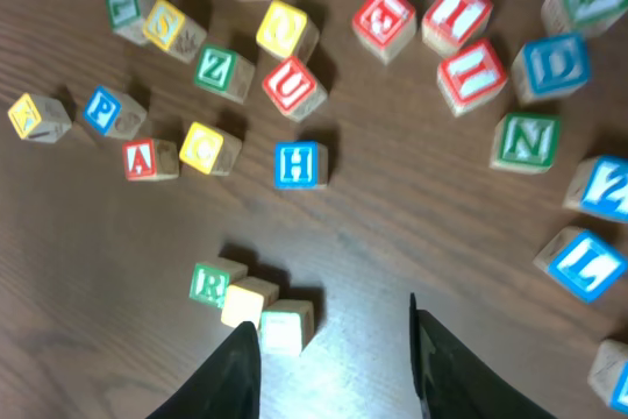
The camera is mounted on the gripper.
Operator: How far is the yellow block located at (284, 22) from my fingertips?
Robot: I'd put it at 23.1 centimeters.
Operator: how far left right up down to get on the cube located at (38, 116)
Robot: 24.8 centimeters to the left and 0.8 centimeters up, then it's aligned.
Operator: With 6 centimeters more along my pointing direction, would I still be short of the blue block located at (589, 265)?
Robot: yep
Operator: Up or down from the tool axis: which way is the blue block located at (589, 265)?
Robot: In the end effector's frame, pointing straight at the blue block located at (589, 265) requires the gripper to move down.
